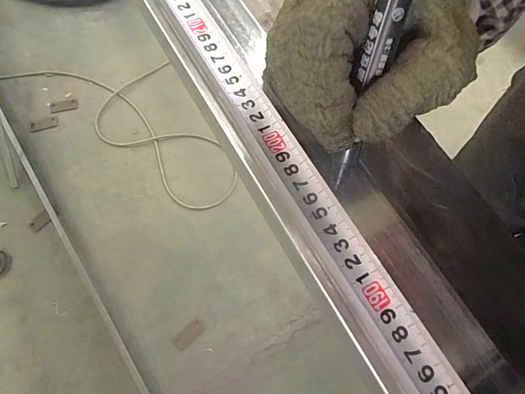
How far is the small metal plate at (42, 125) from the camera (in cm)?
124.8
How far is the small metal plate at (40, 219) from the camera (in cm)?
113.4
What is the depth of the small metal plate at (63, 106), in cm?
127.4
